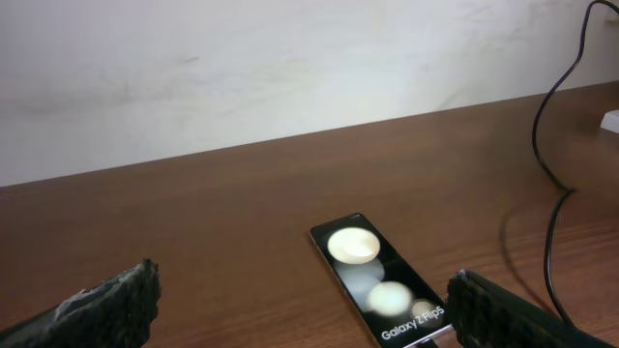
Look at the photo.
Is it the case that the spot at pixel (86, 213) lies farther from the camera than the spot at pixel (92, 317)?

Yep.

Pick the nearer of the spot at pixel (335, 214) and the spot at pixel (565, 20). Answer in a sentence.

I'd say the spot at pixel (335, 214).

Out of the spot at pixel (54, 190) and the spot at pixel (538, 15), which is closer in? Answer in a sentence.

The spot at pixel (54, 190) sits closer.

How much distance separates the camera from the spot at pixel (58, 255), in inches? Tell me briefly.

About 14.8 inches from the camera.

